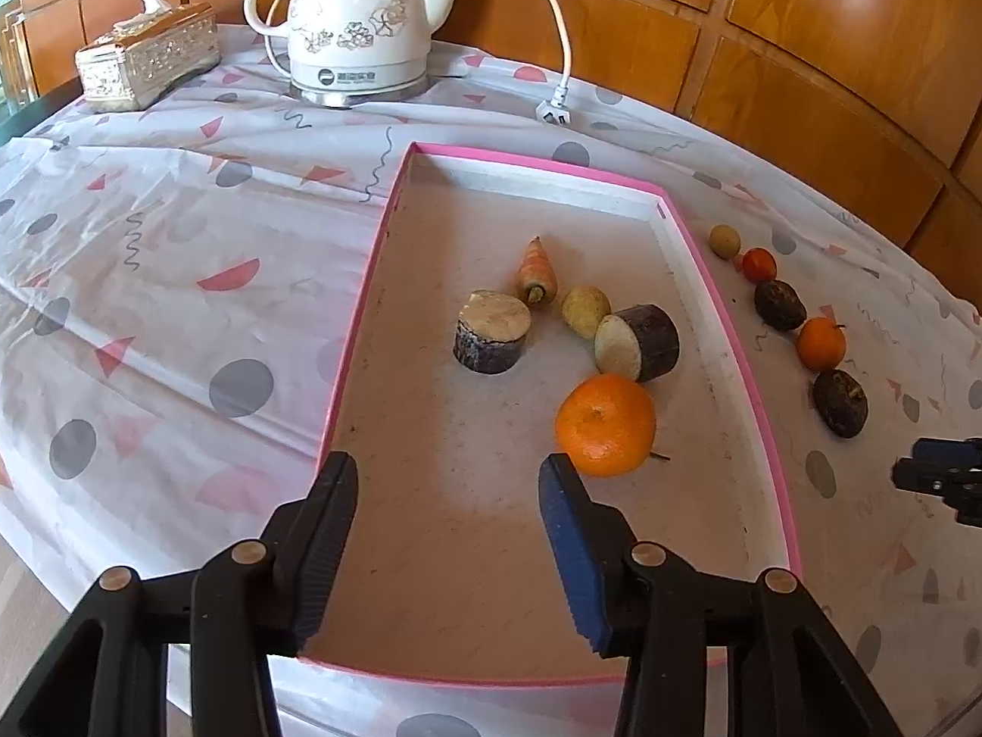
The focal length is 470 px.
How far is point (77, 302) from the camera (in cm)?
21.6
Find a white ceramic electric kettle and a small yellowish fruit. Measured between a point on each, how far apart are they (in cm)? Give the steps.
White ceramic electric kettle: at (360, 18), depth ≈ 34.1 cm
Small yellowish fruit: at (584, 310), depth ≈ 21.8 cm
Gap in the image plane ≈ 31.0 cm
Depth gap = 34.1 - 21.8 = 12.3 cm
Total distance = √(gap in the image plane² + depth gap²) = √(31.0² + 12.3²) = 33.4 cm
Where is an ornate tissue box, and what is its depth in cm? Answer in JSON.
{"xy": [148, 56], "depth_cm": 38.0}
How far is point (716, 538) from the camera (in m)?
0.166
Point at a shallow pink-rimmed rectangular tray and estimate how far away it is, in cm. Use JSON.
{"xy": [367, 298], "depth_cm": 20.3}
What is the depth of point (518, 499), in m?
0.173
